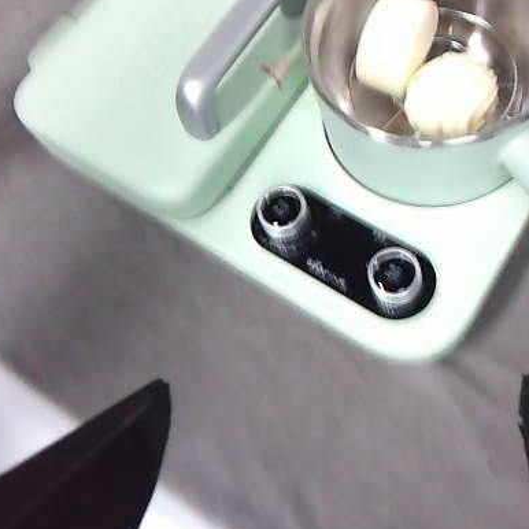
distance from fingertips to the ridged bun at (450,91) (centimeters): 27
vertical aim offset for the smooth bun at (391,41), gripper frame (centimeters; count down as positive): -5
L/R offset to the steamer at (432,166) (centimeters; count left as positive): -5
lateral correction for the smooth bun at (391,41) (centimeters; count left as positive): -3
